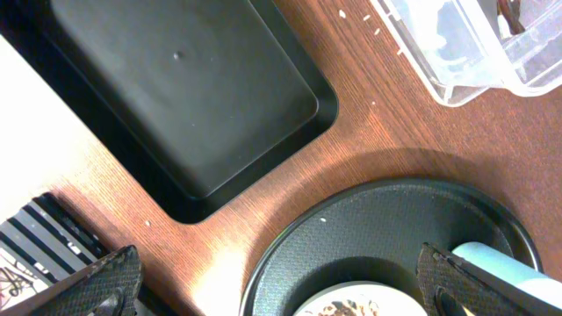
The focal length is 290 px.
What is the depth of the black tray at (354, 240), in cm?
33.5
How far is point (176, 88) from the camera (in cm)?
27.9
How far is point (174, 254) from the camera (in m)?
0.318
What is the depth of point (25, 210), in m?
0.279
